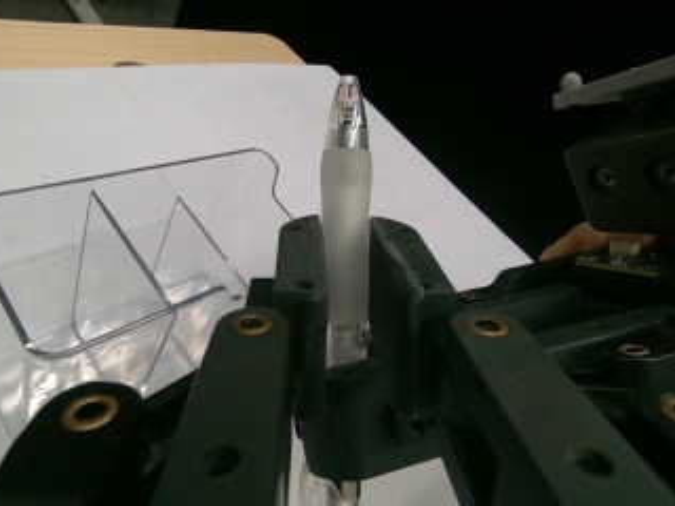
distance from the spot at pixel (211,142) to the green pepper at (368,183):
green pepper not found
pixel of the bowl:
not in the image
